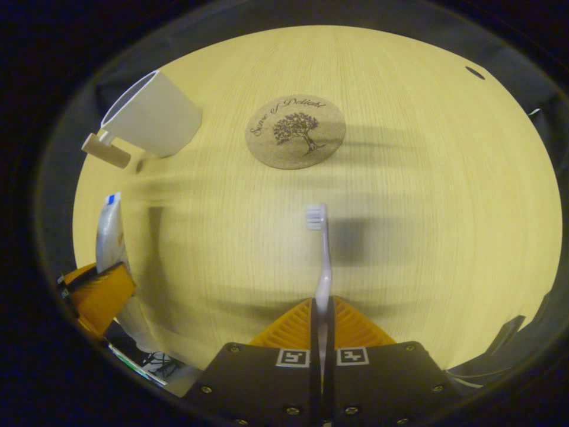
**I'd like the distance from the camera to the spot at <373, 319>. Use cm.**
12.8 centimeters

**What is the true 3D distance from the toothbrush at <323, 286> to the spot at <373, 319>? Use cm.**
6.0 centimeters

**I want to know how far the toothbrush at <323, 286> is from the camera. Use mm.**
137 millimeters

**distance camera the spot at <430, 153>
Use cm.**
13.6 centimeters

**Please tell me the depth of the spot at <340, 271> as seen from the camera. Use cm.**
14.1 centimeters

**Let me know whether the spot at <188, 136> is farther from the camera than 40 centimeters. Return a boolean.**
False

